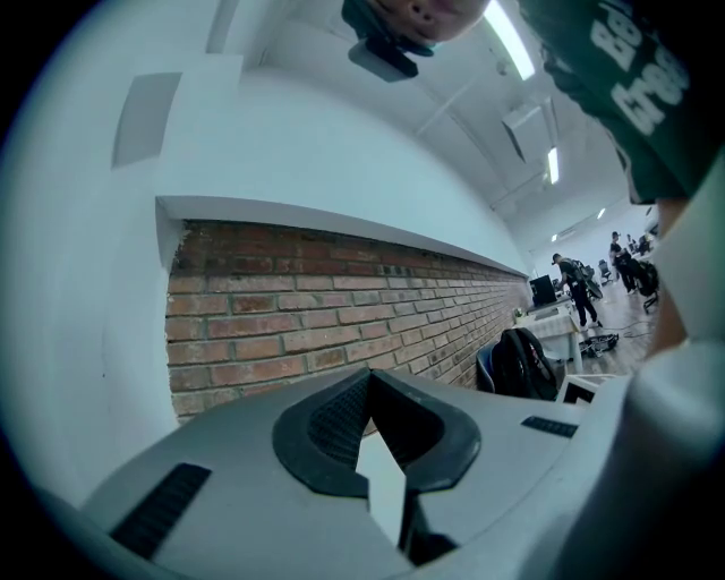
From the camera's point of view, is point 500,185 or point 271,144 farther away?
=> point 500,185
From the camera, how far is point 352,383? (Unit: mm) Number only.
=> 87
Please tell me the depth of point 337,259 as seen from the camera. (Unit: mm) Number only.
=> 612
